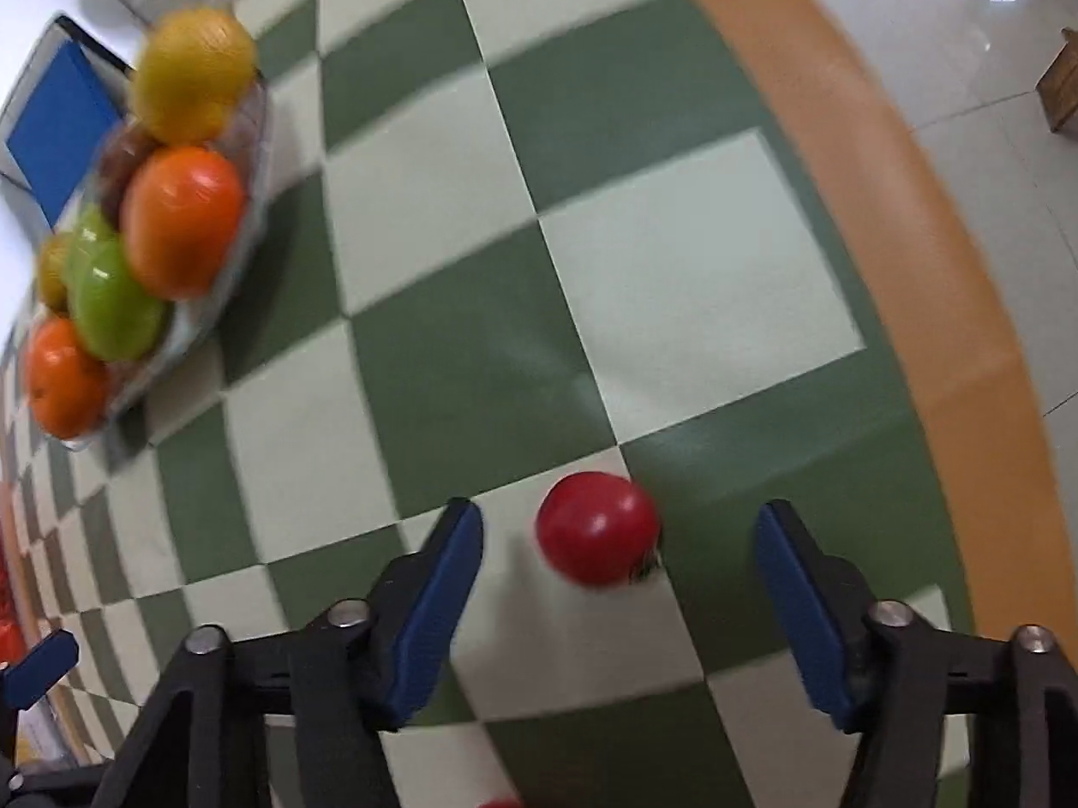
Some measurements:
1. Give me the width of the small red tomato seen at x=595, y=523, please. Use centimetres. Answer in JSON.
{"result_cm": 3.1}
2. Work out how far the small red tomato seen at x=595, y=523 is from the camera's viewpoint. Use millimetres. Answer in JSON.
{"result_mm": 130}
